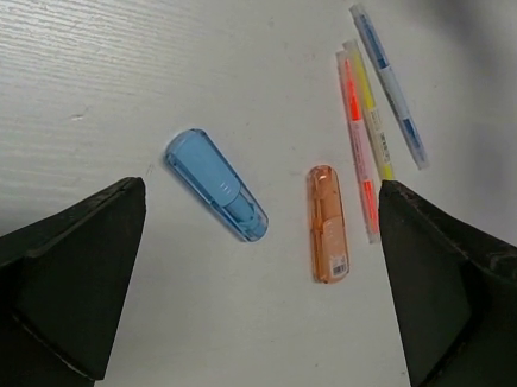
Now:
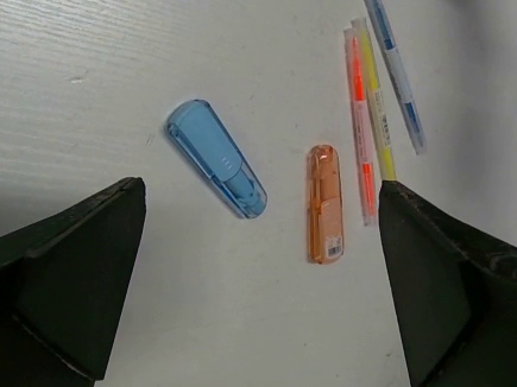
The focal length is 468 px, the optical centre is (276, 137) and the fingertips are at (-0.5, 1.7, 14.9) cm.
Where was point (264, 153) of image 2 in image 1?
[263, 177]
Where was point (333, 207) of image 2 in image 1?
[335, 226]
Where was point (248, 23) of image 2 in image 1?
[240, 52]
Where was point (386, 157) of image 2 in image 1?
[387, 173]
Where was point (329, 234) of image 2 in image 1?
[333, 253]
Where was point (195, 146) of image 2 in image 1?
[193, 174]
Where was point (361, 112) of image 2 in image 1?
[359, 131]
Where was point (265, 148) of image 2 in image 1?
[263, 172]
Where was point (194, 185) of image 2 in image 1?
[195, 211]
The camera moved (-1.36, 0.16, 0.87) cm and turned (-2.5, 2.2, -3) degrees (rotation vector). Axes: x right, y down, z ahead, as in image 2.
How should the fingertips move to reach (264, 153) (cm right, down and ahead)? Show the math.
Same point in image 1: (263, 177)
Lens distortion: small
With the camera's turn undone = (263, 177) rotated by (2.5, -2.2, 3) degrees = (244, 155)
Disparity in x = 244 - 264 = -20 px
Pixels from centre = 244 - 276 = -32 px
Depth = (focal length · move right - pixels from centre · move ahead) / disparity = (468 · (-1.36) - (-32) · 0.87) / (-20) = (-636.48 - (-27.84)) / (-20) = -608.64 / (-20) = 30.4 cm
Right of the camera = (x - centre x) · depth / focal length = (264 - 276) · 30.4 / 468 = -0.8 cm
Down from the camera = (y - centre y) · depth / focal length = (153 - 137) · 30.4 / 468 = 1.0 cm
Offset = (right, down, depth) - fingertips = (-0.8, 1.0, 30.4) - (-0.5, 1.7, 14.9) = (-0.3, -0.7, 15.5) cm
Is that point where the fingertips would close? no
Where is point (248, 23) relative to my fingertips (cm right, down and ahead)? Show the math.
Same point in image 1: (240, 52)
Lens distortion: small
With the camera's turn undone = (240, 52) rotated by (2.5, -2.2, 3) degrees = (227, 28)
Disparity in x = 227 - 248 = -21 px
Pixels from centre = 227 - 276 = -49 px
Depth = (focal length · move right - pixels from centre · move ahead) / disparity = (468 · (-1.36) - (-49) · 0.87) / (-21) = (-636.48 - (-42.63)) / (-21) = -593.85 / (-21) = 28.3 cm
Right of the camera = (x - centre x) · depth / focal length = (248 - 276) · 28.3 / 468 = -1.7 cm
Down from the camera = (y - centre y) · depth / focal length = (23 - 137) · 28.3 / 468 = -6.9 cm
Offset = (right, down, depth) - fingertips = (-1.7, -6.9, 28.3) - (-0.5, 1.7, 14.9) = (-1.2, -8.6, 13.4) cm
Is that point where the fingertips would close? no
